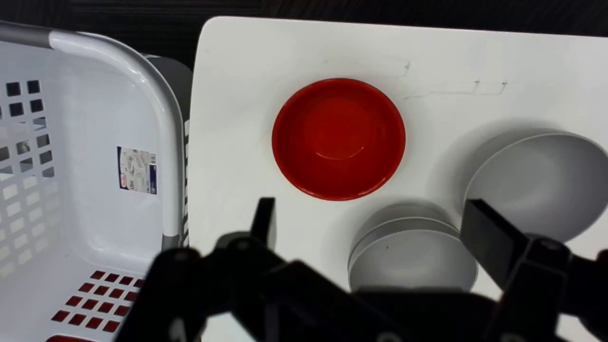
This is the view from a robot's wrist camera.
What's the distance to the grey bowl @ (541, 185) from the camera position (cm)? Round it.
48 centimeters
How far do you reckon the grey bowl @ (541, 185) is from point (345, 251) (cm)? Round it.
30 centimeters
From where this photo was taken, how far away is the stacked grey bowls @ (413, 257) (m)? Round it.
0.54 meters
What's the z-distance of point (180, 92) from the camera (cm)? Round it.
50 centimeters
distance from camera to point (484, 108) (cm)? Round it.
45 centimeters
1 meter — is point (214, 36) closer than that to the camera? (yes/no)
Yes
